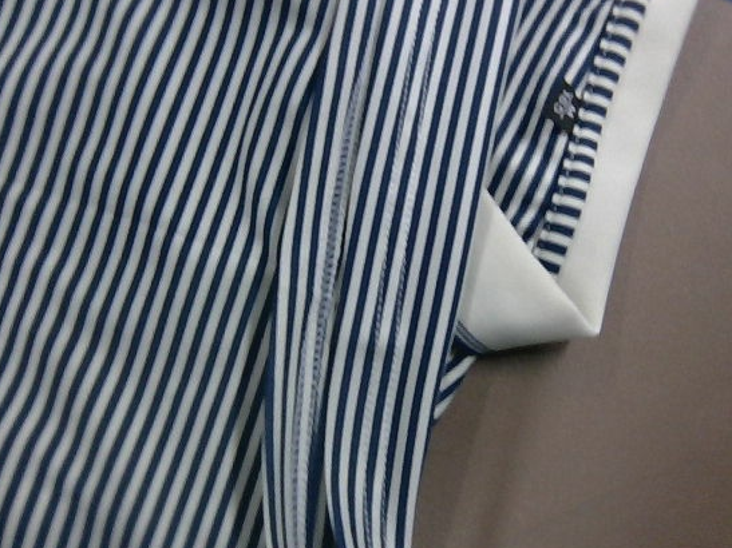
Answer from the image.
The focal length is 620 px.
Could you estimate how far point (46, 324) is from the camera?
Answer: about 8.0 inches
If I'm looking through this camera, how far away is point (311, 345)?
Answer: about 7.8 inches
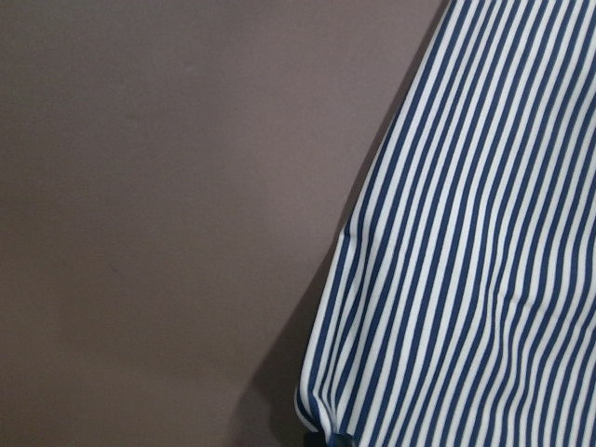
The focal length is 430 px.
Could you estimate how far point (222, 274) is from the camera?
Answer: about 7.4 inches
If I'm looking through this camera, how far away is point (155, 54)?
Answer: about 7.6 inches
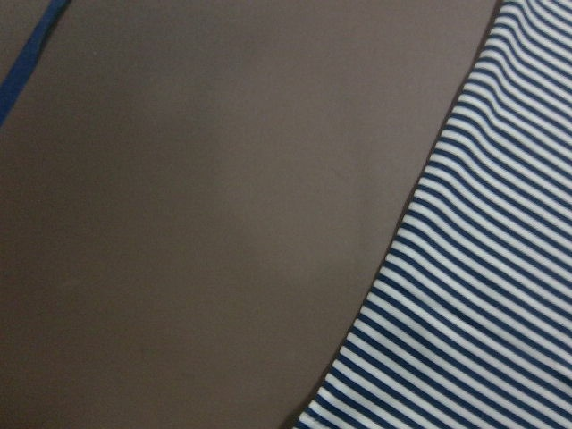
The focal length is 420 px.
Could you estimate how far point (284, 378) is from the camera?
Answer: about 6.8 inches
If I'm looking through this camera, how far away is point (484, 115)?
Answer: about 7.4 inches
